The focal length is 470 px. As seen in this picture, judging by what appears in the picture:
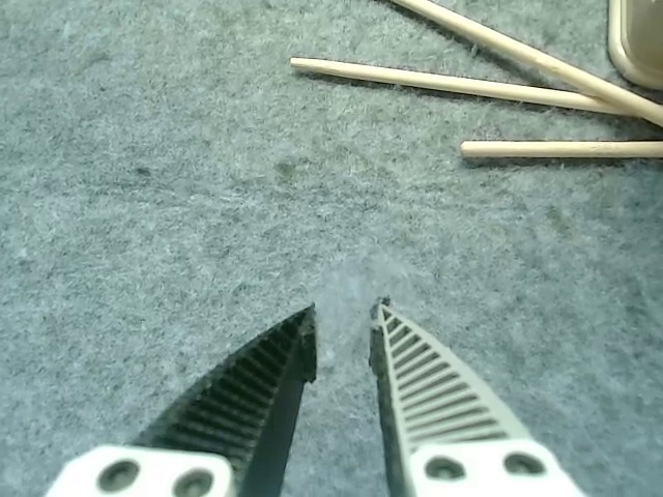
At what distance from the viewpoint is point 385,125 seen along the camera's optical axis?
186 mm

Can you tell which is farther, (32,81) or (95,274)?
(32,81)

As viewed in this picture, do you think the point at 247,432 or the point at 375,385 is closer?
the point at 247,432

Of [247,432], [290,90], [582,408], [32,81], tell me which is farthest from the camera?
[32,81]

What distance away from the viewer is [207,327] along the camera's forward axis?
6.93 inches

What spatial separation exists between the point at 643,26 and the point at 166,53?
7.48 inches

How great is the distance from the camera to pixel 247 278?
179 mm

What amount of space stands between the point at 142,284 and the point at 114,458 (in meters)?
0.118

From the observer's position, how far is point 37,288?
0.191m

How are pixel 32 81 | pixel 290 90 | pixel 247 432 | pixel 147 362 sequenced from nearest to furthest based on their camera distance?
pixel 247 432 → pixel 147 362 → pixel 290 90 → pixel 32 81

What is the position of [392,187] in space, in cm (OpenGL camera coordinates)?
(2.4, 2.3, -17.9)

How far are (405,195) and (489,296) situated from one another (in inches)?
1.89

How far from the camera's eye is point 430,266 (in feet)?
0.556

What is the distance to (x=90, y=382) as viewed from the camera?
178 mm

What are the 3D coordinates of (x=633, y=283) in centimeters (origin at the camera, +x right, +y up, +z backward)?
(10.1, -1.2, -15.7)

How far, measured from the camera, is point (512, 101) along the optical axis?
0.181 m

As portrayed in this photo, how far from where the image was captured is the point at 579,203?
0.167 meters

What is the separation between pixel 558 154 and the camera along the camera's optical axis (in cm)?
17.1

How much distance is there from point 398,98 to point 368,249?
0.208ft

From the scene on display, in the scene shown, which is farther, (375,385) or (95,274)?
(95,274)

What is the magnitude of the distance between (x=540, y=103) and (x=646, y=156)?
0.042 meters

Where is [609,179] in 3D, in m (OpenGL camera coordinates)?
(0.100, 0.024, -0.168)

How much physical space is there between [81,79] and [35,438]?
0.505 ft
